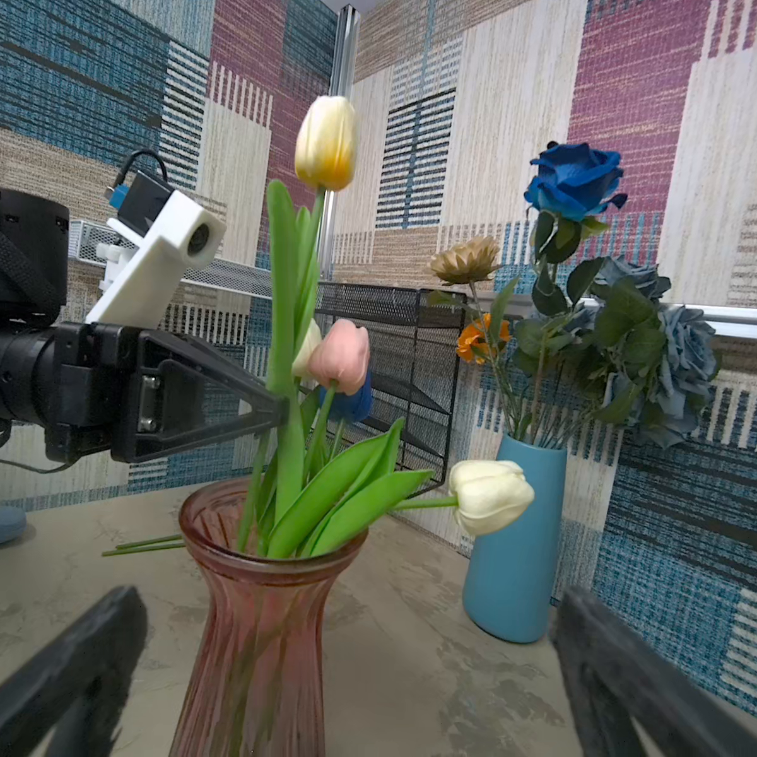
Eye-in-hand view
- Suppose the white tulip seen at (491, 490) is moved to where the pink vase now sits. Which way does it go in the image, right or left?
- left
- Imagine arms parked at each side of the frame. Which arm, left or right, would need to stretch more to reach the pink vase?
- right
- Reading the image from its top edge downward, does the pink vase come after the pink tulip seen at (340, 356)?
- yes
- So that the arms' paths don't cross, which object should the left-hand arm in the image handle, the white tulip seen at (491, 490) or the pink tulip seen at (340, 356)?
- the pink tulip
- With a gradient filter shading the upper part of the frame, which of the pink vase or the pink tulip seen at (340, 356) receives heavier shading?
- the pink tulip
